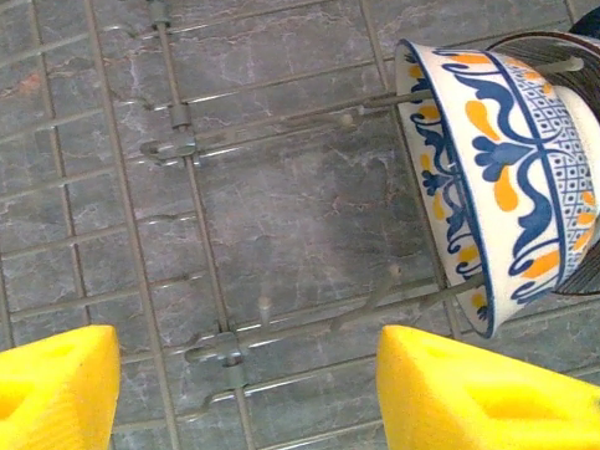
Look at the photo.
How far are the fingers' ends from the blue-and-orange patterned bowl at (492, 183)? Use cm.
9.6 centimetres.
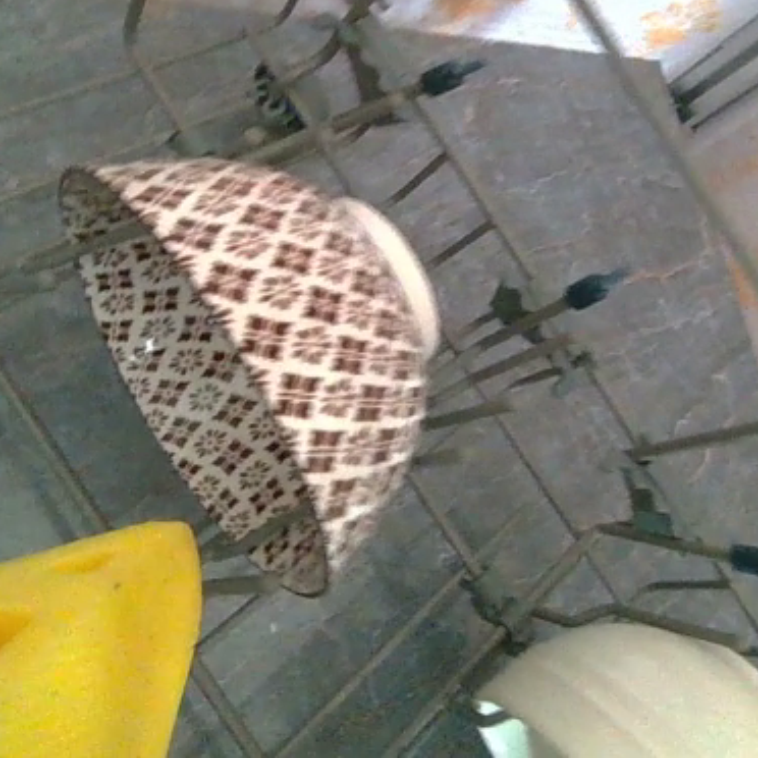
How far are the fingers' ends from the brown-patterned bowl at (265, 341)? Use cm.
7.4 centimetres.
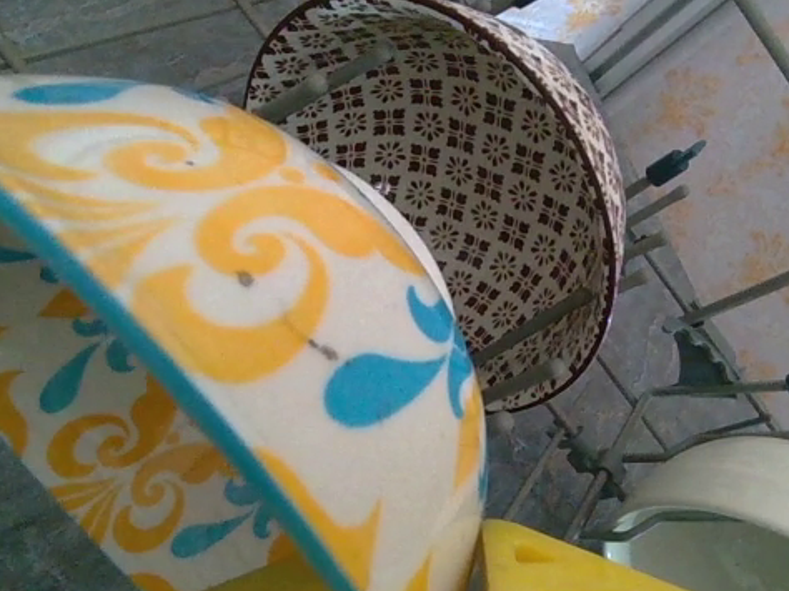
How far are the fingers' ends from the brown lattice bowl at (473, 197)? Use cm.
13.7 centimetres.
